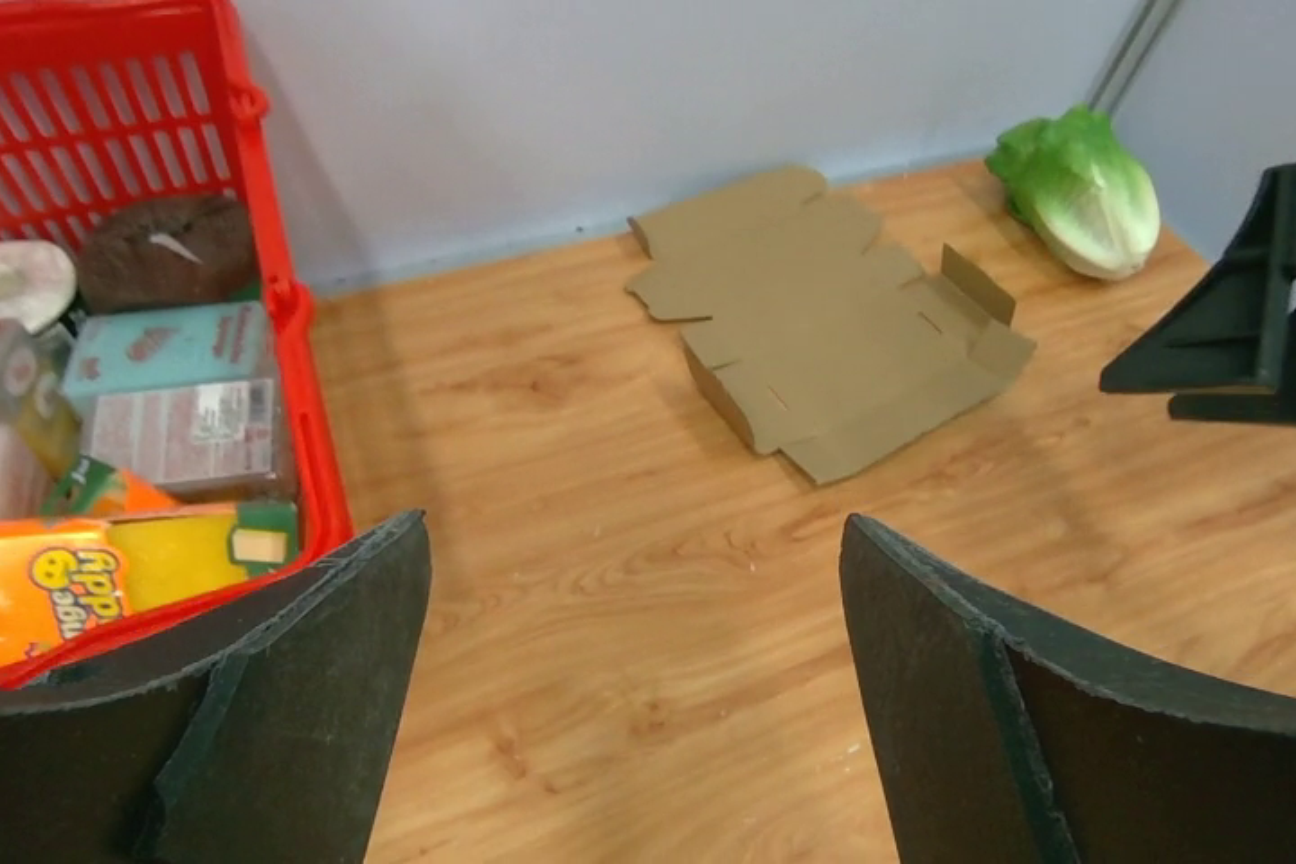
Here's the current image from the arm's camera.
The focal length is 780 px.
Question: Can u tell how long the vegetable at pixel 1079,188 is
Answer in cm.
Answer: 16.9

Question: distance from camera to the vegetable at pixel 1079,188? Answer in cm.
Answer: 70.0

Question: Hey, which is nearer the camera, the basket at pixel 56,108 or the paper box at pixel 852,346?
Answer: basket

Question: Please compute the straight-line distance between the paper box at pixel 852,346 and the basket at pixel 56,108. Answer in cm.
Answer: 60.4

